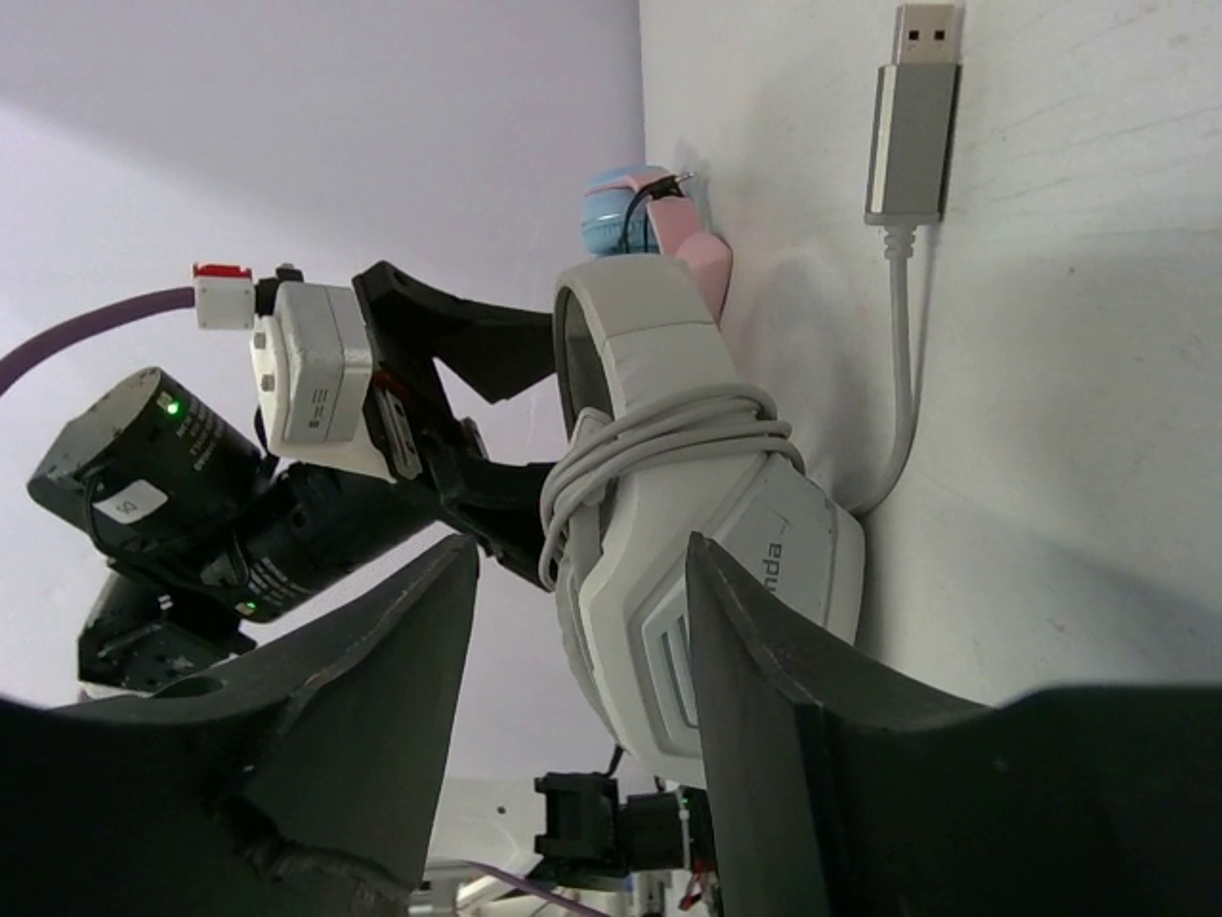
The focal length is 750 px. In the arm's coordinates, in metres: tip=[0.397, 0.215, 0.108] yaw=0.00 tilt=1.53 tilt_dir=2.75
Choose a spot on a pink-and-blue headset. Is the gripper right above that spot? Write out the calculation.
Pink-and-blue headset: pixel (638, 211)
Where the gripper would land: (1033, 544)
Error right in the picture ~ -0.402 m
Error up in the picture ~ -0.002 m
Picture right, in the arm's axes = (cos(yaw), sin(yaw)) = (cos(0.00), sin(0.00)) = (1.000, 0.000)
Picture up, in the arm's axes = (-sin(yaw), cos(yaw)) = (0.000, 1.000)
Move = error right * picture right + error up * picture up = -0.402 * (1.000, 0.000) + (-0.002) * (0.000, 1.000) = (-0.402, -0.002) m
New position = tip + move = (0.397, 0.215) + (-0.402, -0.002) = (-0.005, 0.213) m
Distance to move = sqrt((-0.402)**2 + (-0.002)**2) = 0.402 m
Lined up (within 0.02 m)? 0.402 >= 0.02, so no
